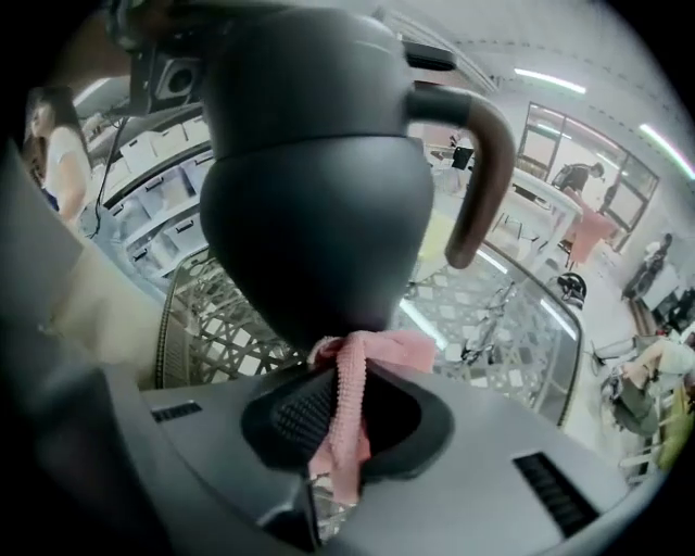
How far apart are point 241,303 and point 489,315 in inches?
14.50

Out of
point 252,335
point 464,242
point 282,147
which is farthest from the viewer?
point 252,335

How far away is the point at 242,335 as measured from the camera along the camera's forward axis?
0.188 m

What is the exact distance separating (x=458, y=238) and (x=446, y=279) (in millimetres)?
163

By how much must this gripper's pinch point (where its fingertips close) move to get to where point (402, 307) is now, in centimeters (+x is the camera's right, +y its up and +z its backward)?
(7.5, 1.3, -10.7)

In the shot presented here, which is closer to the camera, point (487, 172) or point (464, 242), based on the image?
point (487, 172)

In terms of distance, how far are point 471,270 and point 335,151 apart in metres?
0.300

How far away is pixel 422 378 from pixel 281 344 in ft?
0.543

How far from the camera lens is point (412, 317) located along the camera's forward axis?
0.667 feet

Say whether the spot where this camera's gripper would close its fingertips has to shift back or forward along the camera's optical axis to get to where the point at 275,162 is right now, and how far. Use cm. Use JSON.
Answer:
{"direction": "back", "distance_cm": 4.8}

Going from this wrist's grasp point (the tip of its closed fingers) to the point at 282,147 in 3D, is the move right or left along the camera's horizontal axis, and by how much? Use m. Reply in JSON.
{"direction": "left", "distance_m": 0.024}

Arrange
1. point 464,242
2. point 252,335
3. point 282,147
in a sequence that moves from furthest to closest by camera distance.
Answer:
1. point 252,335
2. point 464,242
3. point 282,147

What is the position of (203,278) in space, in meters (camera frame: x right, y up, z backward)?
(-0.290, -0.001, -0.255)

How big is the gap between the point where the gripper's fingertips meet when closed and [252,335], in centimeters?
15.0

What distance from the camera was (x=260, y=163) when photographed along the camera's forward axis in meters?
0.059

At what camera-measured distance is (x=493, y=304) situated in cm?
20.4

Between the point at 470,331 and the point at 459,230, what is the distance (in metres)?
0.154

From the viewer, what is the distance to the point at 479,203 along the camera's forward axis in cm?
8.1

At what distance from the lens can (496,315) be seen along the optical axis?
0.187 m

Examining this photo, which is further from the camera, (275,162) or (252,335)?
(252,335)

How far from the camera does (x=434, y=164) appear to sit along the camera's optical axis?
2.004 metres

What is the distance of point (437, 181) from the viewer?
245.6 cm

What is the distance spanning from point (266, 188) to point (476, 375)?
24.9cm

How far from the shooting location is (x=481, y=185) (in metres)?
0.074

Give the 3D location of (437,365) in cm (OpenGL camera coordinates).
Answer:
(9.6, -9.8, -15.9)

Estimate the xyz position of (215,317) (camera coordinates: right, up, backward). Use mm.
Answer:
(-208, -60, -203)
